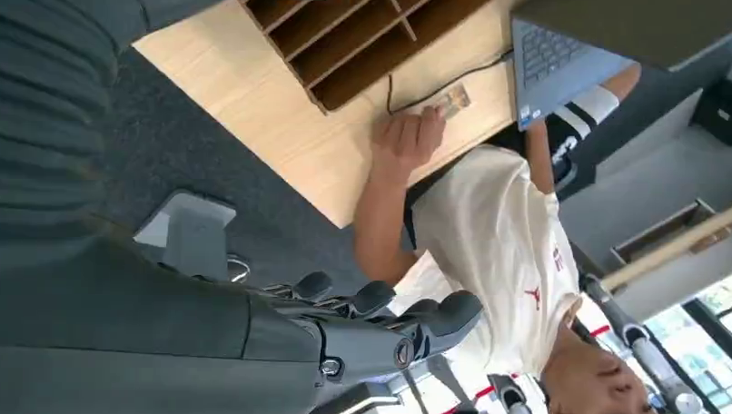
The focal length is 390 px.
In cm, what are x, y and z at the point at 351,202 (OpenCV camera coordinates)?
(-2.6, -0.7, 69.0)

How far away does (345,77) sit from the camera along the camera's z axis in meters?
0.350

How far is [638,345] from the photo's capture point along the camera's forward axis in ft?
5.132

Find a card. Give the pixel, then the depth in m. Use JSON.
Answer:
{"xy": [452, 101], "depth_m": 0.602}

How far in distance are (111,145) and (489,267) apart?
1173 mm

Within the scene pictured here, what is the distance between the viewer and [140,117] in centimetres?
118.9

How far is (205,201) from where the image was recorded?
4.997 ft

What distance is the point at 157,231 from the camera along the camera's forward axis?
1535 millimetres

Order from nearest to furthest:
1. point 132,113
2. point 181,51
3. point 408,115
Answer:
point 181,51
point 408,115
point 132,113

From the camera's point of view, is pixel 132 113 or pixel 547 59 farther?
pixel 132 113

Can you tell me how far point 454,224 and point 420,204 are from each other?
0.359 ft

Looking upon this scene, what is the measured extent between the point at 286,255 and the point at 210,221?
60.6cm

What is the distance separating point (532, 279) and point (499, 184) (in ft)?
0.728

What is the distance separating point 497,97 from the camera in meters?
0.645

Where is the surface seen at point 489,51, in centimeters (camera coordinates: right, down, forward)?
(17.7, -22.3, 56.2)

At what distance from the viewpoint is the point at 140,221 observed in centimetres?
151.0

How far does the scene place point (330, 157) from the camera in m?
0.583

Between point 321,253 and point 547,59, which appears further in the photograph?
point 321,253
